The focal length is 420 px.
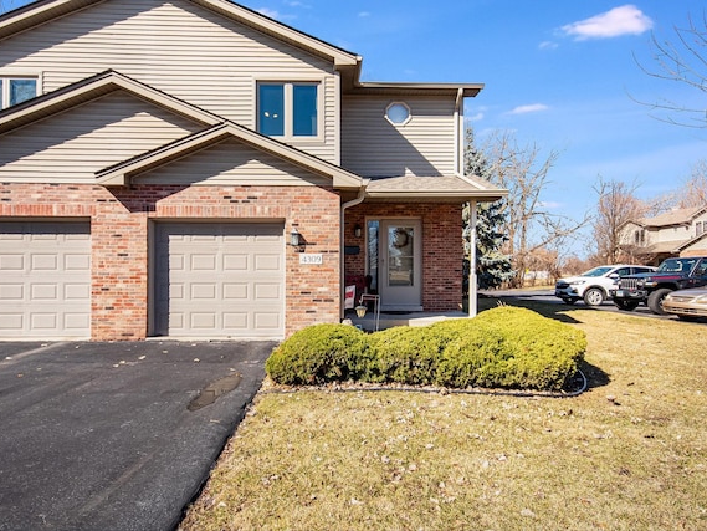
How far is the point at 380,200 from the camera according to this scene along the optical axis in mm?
11336

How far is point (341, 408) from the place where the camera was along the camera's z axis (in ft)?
16.7

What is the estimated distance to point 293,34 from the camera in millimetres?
10049

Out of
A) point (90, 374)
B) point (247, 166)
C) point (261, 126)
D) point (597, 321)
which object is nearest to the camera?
point (90, 374)

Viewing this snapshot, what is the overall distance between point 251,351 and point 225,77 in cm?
671

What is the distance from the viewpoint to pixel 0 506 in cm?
301

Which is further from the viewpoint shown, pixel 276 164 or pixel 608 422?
pixel 276 164

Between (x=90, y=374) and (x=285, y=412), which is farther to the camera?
(x=90, y=374)

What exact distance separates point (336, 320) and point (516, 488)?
5.53m

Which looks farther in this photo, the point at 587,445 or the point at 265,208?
the point at 265,208

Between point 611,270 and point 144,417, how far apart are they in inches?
733

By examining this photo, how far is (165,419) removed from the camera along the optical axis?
15.4 feet

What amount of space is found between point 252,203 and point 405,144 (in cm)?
531

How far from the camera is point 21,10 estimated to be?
9489mm

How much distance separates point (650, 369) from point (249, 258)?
24.8ft

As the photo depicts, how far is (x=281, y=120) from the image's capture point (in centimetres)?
1031

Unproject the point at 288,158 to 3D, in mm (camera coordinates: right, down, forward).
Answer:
(-1321, -2173, 8553)

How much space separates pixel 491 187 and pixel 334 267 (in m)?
4.70

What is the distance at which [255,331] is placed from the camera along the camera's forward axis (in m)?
8.90

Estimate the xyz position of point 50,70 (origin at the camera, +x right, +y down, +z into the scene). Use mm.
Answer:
(-7260, -4670, 9870)

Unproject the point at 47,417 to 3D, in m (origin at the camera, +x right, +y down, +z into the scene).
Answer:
(-3.48, 1.72, 4.69)

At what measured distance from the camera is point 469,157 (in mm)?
19269

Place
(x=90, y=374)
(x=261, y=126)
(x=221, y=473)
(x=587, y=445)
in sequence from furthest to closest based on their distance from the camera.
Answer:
1. (x=261, y=126)
2. (x=90, y=374)
3. (x=587, y=445)
4. (x=221, y=473)
